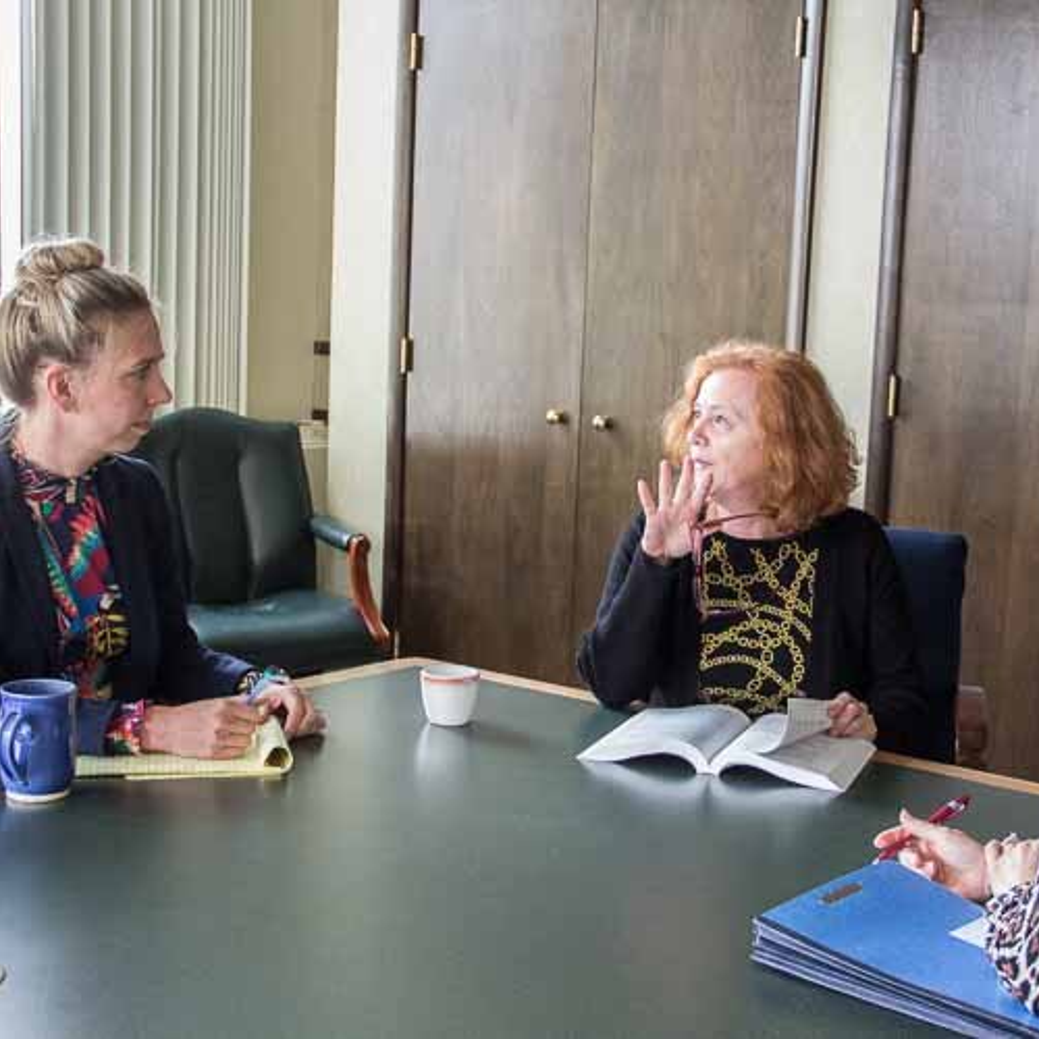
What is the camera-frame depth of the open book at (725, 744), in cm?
175.1
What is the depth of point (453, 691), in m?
1.826
